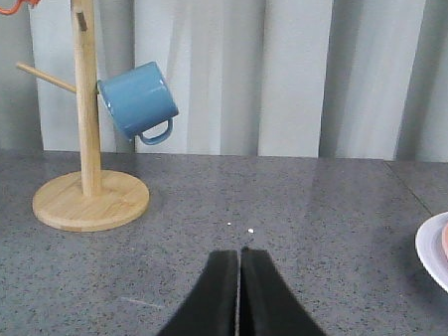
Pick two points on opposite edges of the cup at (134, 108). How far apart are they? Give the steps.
Actual size: about 6.5 cm
Edge pixels: (114, 118), (170, 93)
Size in the image = sqrt((170 - 114)^2 + (118 - 93)^2) = 61 px
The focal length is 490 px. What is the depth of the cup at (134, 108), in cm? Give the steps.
Depth = focal length * actual size / size in the image = 490 * 6.5 / 61 = 52.2 cm
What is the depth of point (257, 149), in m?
0.761
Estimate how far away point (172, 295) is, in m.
0.447
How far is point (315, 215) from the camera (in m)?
0.600
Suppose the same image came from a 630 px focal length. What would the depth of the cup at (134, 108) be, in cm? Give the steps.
Depth = focal length * actual size / size in the image = 630 * 6.5 / 61 = 67.1 cm
